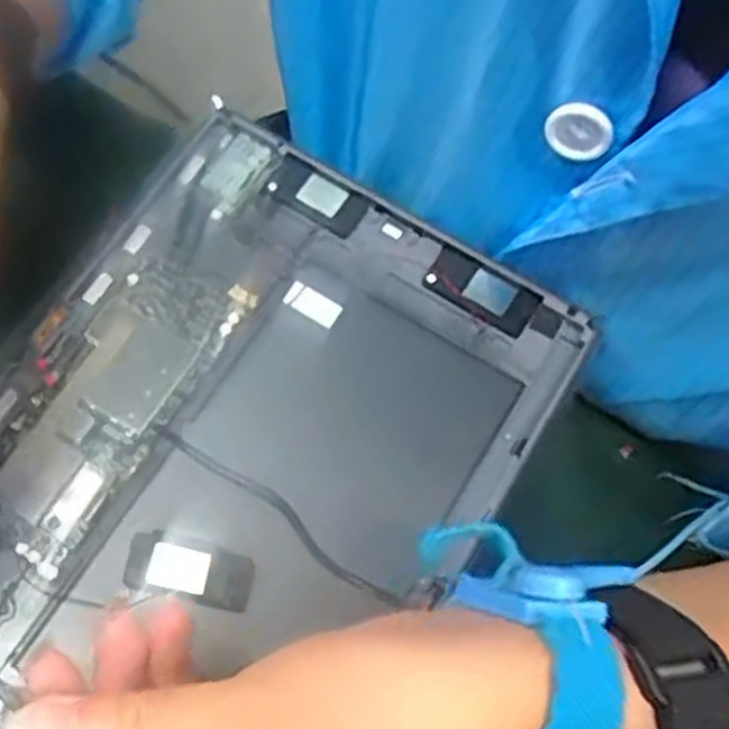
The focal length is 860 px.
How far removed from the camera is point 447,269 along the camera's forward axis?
0.33 m

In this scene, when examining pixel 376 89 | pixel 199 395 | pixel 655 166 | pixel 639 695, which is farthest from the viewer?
pixel 376 89

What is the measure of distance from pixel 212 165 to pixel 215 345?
75 millimetres

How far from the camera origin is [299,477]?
29.7 cm

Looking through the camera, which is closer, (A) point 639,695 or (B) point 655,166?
(A) point 639,695

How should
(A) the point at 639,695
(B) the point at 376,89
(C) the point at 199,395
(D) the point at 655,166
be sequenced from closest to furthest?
(A) the point at 639,695, (D) the point at 655,166, (C) the point at 199,395, (B) the point at 376,89

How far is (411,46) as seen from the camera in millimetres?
305

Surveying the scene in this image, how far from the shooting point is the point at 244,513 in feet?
0.94

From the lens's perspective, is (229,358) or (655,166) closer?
(655,166)

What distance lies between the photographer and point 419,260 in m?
0.34

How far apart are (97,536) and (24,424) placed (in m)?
0.05

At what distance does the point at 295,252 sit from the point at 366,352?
1.83 inches

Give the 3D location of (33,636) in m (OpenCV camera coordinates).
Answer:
(-0.104, 0.085, 0.250)

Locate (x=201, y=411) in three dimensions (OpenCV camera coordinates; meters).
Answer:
(-0.057, 0.017, 0.296)

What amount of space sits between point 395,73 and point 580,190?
0.07 m

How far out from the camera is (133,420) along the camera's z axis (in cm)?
28.6

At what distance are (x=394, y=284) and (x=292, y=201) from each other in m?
0.05

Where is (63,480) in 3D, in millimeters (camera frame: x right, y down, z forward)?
(-100, 38, 272)

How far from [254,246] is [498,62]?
100mm

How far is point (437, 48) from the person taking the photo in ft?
0.98

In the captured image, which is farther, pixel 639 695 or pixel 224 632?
pixel 224 632

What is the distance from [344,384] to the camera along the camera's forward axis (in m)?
0.31

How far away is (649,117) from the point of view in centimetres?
27.4
